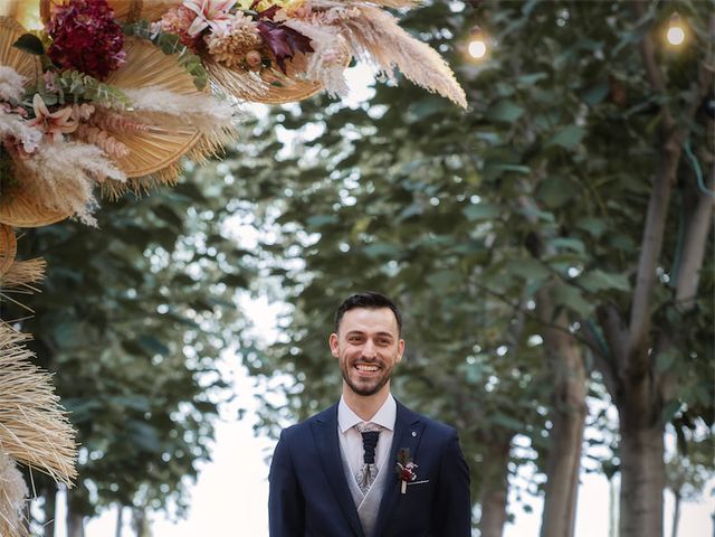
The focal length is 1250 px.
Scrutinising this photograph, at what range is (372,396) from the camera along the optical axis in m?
3.22

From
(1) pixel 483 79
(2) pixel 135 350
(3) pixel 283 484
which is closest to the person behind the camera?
(3) pixel 283 484

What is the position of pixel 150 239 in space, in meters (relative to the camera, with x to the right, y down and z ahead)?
(-1.50, -0.21, 9.08)

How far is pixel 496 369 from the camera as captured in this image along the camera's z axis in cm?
1154

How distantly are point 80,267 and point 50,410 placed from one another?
568 cm

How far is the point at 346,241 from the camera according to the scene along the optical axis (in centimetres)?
944

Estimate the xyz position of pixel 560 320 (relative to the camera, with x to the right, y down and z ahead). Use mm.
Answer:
(1689, 433, 10445)

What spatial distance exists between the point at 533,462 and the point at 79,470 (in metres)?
5.66

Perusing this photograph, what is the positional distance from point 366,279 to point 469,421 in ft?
10.1

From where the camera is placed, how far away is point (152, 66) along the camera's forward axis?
11.3 feet

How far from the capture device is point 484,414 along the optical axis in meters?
11.8

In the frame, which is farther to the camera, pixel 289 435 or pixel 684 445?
pixel 684 445

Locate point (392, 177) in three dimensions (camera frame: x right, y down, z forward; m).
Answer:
(0.27, -0.71, 9.78)

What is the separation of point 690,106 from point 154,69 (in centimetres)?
565

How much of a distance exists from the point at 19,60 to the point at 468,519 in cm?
170

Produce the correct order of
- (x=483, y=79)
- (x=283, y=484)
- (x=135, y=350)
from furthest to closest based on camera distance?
(x=135, y=350), (x=483, y=79), (x=283, y=484)

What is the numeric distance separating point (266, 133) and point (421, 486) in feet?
24.3

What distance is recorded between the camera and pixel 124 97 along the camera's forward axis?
3297 mm

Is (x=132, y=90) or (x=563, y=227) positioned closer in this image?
(x=132, y=90)

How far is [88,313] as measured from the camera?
30.2 ft

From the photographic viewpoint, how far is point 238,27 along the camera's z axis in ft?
11.3

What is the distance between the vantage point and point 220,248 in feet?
35.8
